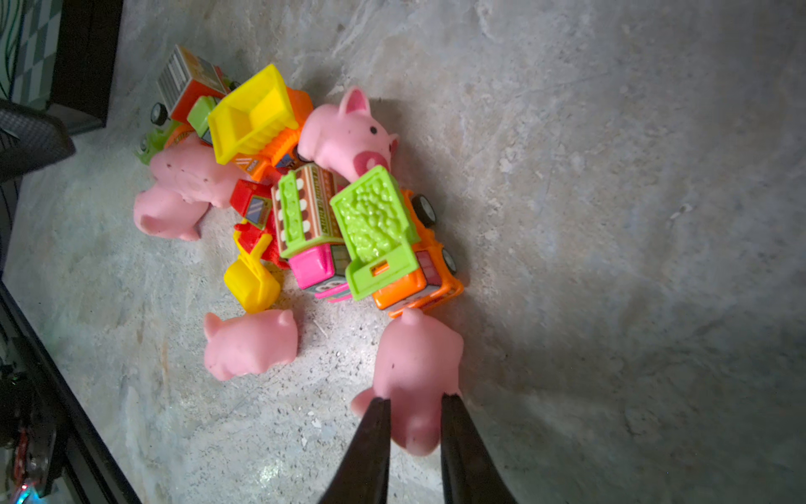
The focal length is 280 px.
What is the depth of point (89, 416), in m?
0.239
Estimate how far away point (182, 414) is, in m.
0.182
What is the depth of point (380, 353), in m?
0.095
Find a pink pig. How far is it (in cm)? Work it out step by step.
Position in the image: (345, 140)
Endpoints: (320, 165), (376, 121)
Size in the image = sqrt((376 - 320)**2 + (165 - 121)**2) = 71 px
Physical size ~ 2.6 cm
Depth = focal length * physical size / size in the image = 280 * 2.6 / 71 = 10.3 cm
